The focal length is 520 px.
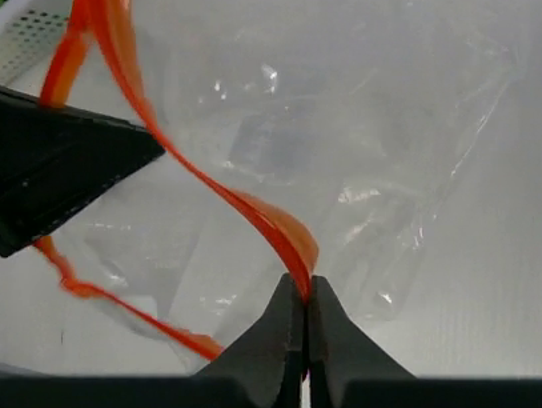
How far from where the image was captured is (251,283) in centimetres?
43.5

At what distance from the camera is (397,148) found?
38.1 centimetres

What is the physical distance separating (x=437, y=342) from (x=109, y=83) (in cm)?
38.2

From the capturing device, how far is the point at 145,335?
1.612 feet

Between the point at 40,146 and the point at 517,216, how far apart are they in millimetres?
291

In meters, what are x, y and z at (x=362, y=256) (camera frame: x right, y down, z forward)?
(0.070, 0.040, 0.390)

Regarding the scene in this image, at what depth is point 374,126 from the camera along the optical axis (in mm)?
389

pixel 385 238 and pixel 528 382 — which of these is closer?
pixel 528 382

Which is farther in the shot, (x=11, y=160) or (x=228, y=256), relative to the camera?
(x=228, y=256)

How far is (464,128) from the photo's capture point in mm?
363

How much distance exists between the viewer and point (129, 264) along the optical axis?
49.6cm

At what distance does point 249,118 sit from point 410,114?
0.13 metres

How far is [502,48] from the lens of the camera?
0.35m

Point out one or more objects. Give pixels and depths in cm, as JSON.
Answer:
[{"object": "bag", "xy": [333, 95], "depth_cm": 40.4}]

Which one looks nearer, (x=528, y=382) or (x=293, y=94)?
(x=528, y=382)

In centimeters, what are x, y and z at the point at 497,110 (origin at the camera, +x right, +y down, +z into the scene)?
(15.8, -6.5, 35.3)

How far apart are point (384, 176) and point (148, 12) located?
271mm

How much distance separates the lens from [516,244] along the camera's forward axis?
344 mm
